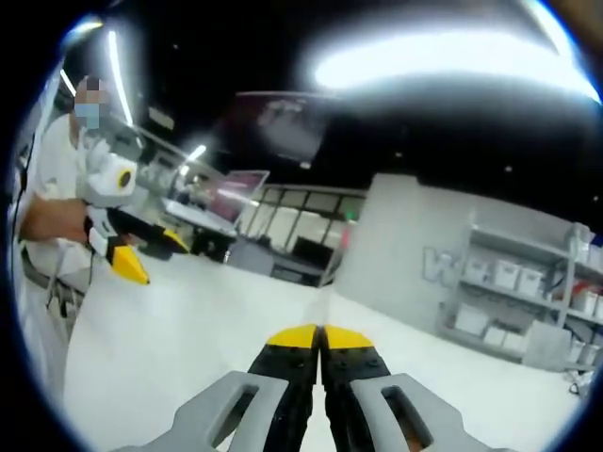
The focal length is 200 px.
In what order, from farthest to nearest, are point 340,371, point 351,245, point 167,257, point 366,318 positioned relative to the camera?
point 351,245 → point 366,318 → point 167,257 → point 340,371

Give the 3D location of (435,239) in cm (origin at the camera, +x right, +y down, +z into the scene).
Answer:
(172.7, 9.2, 247.5)

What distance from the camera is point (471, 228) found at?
168.3cm

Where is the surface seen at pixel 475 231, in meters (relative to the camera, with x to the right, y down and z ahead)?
(1.782, -0.023, 1.687)

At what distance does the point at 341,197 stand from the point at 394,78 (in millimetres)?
2841

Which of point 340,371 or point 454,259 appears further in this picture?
point 454,259

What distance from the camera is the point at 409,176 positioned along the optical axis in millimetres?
2942

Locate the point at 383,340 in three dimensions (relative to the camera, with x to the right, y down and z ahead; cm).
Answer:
(22.8, 35.4, 56.2)

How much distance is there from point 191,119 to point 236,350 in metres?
4.782

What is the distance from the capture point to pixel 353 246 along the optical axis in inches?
122.27

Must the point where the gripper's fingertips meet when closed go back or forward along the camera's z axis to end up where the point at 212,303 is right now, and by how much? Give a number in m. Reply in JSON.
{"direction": "forward", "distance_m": 0.222}

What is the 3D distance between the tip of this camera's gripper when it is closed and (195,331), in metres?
0.227

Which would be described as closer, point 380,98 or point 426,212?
point 380,98

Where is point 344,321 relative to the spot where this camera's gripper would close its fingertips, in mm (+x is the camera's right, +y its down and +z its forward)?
(94, 257, 524)

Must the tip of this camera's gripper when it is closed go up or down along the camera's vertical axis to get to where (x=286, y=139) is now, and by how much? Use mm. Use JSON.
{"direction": "up", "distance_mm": 402}

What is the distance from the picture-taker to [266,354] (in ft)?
0.239

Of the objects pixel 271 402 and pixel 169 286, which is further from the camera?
pixel 169 286

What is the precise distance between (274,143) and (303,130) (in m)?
0.120

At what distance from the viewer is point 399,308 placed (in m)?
2.476

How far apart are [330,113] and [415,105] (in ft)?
6.133

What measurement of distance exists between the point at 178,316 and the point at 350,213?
3.900 m

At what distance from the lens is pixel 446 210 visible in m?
2.480

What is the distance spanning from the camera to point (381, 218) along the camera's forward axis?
300.3cm

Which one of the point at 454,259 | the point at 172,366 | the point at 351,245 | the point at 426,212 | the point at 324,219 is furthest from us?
the point at 324,219

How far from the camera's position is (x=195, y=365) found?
0.160 m

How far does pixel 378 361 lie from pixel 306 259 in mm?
3181

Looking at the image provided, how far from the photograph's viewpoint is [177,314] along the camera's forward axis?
0.241 meters
